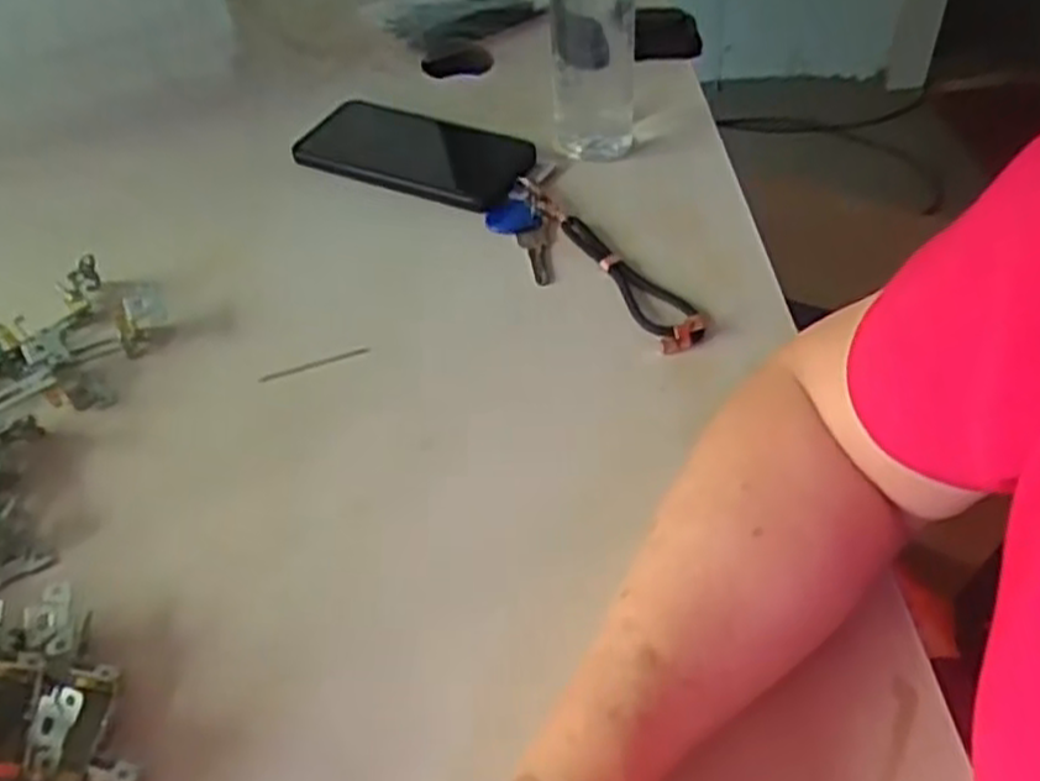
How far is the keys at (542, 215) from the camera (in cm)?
57.4
